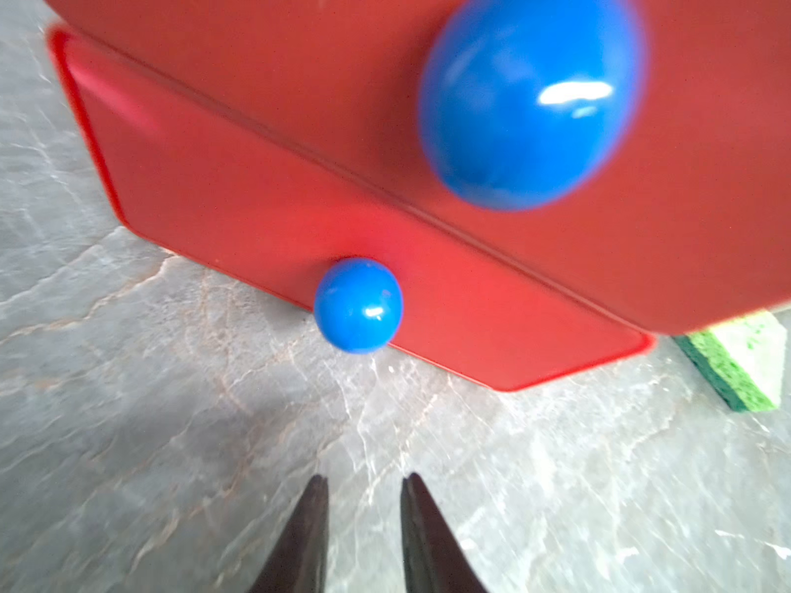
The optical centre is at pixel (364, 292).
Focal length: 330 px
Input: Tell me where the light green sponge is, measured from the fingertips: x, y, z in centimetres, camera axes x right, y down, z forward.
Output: (27.0, -1.5, 14.4)
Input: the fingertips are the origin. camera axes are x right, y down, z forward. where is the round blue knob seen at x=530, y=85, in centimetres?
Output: (2.2, -7.6, -5.2)
